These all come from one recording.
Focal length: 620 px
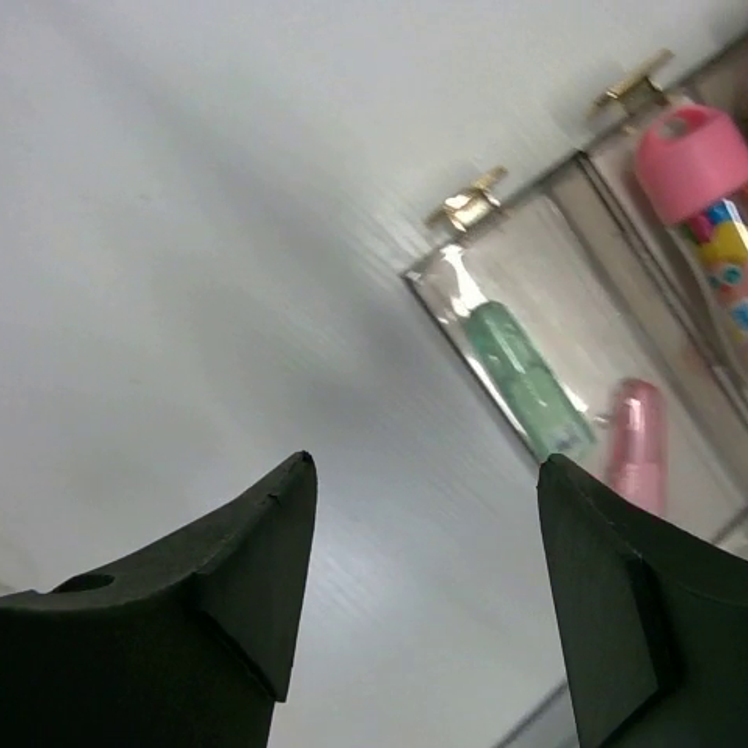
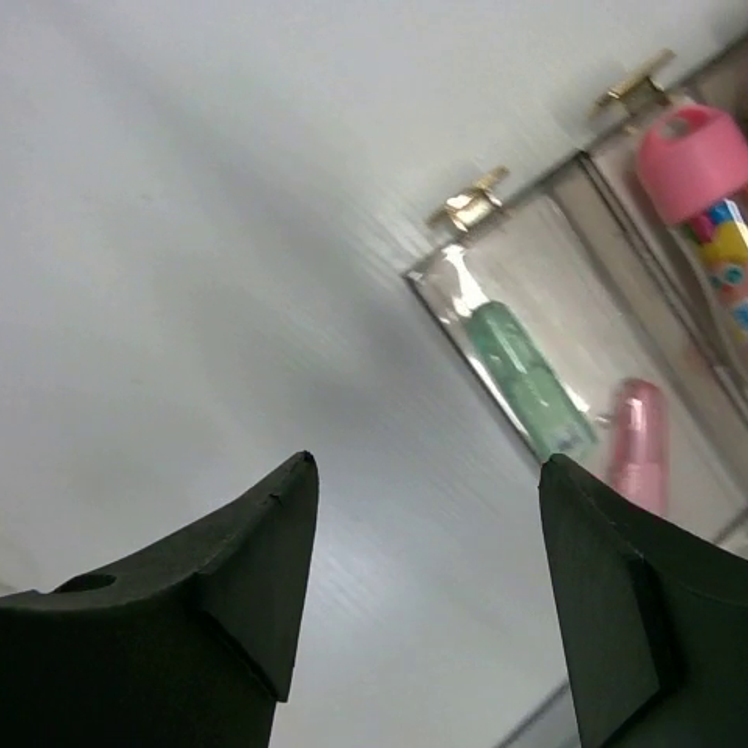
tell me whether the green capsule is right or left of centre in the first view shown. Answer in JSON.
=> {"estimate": "right"}
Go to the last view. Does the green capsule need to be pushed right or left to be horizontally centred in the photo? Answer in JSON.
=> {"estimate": "left"}
